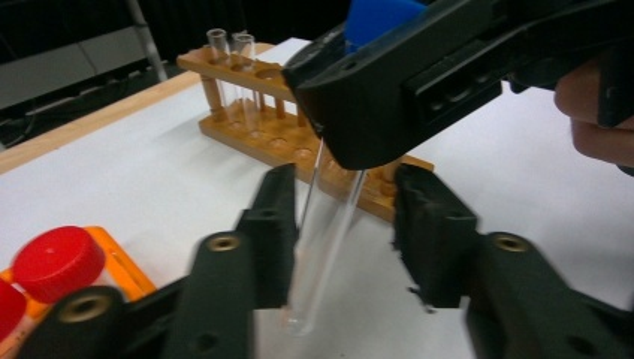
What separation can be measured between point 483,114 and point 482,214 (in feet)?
0.517

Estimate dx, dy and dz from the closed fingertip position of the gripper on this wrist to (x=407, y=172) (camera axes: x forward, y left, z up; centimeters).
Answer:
(-1.8, -1.7, 1.0)

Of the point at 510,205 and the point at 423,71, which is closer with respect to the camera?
the point at 423,71

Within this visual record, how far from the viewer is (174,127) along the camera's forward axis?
37.7 cm

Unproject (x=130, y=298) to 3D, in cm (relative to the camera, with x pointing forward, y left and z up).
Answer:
(16.0, 9.3, -5.9)

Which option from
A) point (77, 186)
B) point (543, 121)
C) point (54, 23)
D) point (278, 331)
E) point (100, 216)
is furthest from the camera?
point (54, 23)

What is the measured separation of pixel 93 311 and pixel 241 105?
34.1cm

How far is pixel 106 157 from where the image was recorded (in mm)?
340

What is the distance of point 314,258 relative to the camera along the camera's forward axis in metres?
0.098

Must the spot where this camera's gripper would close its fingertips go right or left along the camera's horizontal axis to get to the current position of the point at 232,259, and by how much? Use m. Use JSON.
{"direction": "left", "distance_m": 0.027}

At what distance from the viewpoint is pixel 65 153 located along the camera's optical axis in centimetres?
35.1

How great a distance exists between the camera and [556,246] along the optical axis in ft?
0.750

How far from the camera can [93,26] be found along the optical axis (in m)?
1.689

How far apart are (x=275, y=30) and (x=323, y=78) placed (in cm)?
143.8

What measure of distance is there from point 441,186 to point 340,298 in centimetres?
14.4

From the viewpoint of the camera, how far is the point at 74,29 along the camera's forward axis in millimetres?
1622

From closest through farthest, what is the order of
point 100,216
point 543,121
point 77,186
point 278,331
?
point 278,331 → point 100,216 → point 77,186 → point 543,121

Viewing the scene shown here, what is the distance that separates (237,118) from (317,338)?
0.247 metres

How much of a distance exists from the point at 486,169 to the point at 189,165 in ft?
0.925

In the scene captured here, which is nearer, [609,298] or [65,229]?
[65,229]

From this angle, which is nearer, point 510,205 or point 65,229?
point 65,229

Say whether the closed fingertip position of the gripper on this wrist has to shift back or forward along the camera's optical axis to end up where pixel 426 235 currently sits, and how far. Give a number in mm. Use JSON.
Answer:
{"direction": "back", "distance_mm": 37}

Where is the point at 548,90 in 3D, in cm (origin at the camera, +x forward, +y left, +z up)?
(39.1, -28.0, 10.9)

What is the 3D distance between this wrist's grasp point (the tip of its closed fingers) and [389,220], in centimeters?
14.7

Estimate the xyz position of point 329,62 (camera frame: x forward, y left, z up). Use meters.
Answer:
(0.080, -0.003, 0.029)

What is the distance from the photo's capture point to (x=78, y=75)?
1.448m

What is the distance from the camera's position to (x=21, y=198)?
299mm
